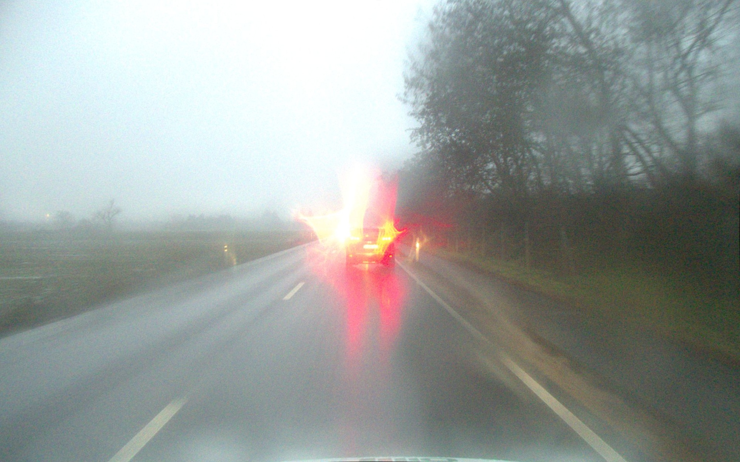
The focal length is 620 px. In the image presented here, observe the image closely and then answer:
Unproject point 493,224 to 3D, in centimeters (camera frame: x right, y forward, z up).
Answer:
(775, 4086, 16)

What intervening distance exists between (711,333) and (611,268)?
382 inches

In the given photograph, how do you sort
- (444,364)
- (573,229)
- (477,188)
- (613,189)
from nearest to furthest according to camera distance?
(444,364), (613,189), (573,229), (477,188)

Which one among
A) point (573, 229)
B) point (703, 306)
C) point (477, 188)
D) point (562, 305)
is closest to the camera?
point (703, 306)

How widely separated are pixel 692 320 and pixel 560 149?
1446 centimetres

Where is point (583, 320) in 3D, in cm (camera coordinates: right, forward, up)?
(402, 1205, -172)

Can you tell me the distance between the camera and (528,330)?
1008 centimetres

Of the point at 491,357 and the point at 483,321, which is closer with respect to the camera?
the point at 491,357

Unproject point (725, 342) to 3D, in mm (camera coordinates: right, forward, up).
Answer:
(5280, 9416, -1657)

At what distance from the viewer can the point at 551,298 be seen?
15.9 metres

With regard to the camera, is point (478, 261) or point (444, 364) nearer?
point (444, 364)

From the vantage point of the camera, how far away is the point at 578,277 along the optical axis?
65.0ft

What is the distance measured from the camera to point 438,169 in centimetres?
3507

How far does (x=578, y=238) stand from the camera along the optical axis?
25058 millimetres

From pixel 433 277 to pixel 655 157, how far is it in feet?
24.4

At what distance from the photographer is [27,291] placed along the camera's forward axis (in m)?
27.4

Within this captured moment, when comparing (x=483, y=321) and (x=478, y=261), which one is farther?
(x=478, y=261)

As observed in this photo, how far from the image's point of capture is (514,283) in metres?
19.9

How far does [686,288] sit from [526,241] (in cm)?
1779

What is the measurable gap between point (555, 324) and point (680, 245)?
18.6ft

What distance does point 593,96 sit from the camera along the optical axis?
17.2 m

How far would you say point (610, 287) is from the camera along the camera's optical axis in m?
17.7

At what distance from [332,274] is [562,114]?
30.8 feet
